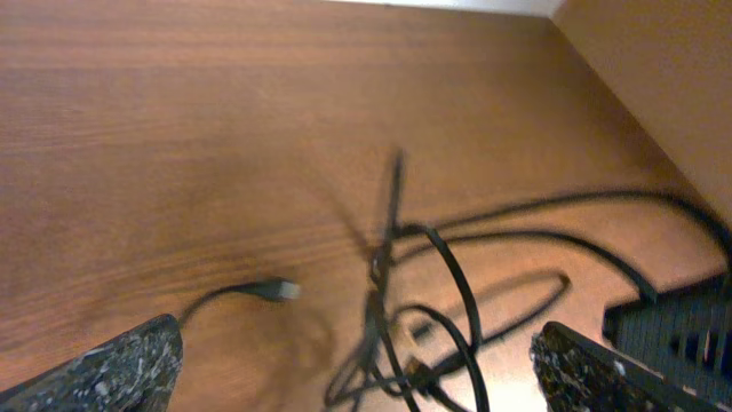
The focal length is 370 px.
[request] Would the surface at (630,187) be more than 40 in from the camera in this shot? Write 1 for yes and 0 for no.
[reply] 0
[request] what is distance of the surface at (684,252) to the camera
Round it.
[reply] 22 in.
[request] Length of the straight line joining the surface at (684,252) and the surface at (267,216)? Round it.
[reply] 24 in.
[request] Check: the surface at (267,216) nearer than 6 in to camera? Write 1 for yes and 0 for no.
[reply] 0
